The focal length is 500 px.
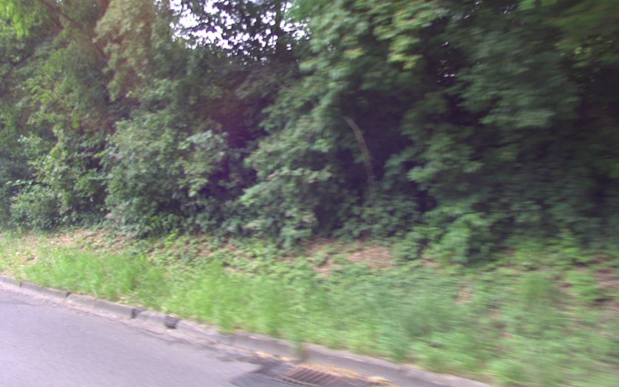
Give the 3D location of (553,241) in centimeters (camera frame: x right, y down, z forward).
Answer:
(268, 52, 583)

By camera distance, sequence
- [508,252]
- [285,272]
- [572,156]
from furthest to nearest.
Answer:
[285,272] > [572,156] > [508,252]

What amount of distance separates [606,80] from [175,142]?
6.12 m

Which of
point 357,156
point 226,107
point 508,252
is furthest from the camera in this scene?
point 226,107

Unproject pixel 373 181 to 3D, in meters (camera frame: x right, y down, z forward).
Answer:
(0.96, -0.17, 7.76)

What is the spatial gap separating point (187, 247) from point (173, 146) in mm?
1757

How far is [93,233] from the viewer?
11263 mm

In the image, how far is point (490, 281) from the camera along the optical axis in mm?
5390

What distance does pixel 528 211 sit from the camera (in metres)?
6.36

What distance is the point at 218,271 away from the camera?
23.2 ft

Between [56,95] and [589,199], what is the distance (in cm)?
1271

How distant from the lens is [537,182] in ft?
20.3

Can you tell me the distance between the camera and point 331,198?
7449 mm

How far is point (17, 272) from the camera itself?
926 centimetres

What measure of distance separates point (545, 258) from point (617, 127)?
1670 mm

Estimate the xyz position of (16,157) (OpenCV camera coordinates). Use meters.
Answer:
(-9.76, -1.17, 15.63)

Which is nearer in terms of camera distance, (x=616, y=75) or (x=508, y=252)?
(x=508, y=252)

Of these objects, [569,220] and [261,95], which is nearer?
[569,220]

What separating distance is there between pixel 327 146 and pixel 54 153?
29.1ft

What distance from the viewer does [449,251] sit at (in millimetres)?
6191

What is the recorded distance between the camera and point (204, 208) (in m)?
9.15

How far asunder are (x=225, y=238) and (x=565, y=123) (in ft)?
17.3

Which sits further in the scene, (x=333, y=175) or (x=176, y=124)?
(x=176, y=124)
